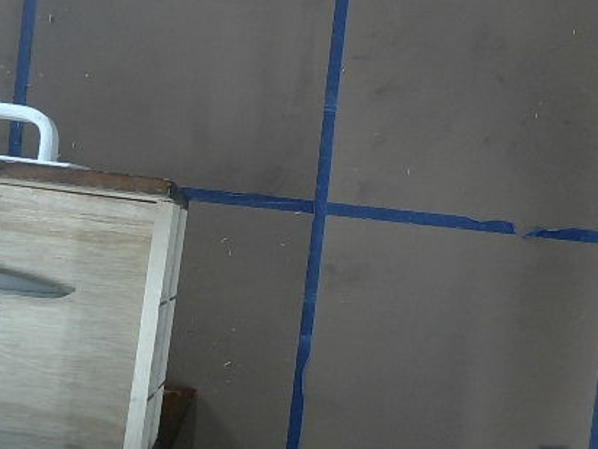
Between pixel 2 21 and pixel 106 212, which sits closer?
pixel 106 212

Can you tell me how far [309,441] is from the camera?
537mm

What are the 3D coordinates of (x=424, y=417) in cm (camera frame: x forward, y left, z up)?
(53.9, -9.9, -15.3)

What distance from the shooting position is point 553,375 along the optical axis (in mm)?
541

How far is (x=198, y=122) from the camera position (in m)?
0.527

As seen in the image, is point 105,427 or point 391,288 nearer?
point 105,427

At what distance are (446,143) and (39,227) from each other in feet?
1.013

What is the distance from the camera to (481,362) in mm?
539

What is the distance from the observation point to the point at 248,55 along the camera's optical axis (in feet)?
1.729

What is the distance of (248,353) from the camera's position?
0.533 metres

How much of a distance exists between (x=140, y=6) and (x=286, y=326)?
27.6 centimetres

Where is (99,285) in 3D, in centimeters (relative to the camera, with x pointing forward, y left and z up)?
(40.6, 12.1, -3.7)

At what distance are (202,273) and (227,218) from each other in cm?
4.8

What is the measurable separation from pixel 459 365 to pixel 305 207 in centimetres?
17.5

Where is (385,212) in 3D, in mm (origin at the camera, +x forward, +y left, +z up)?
(534, -68, 9)

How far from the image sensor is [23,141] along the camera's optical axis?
52.4 centimetres

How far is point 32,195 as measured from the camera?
1.253 feet

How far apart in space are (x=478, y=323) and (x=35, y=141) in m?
0.378

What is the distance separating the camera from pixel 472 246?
1.760 ft

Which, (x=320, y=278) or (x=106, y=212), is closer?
(x=106, y=212)

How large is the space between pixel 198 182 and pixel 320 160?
97mm
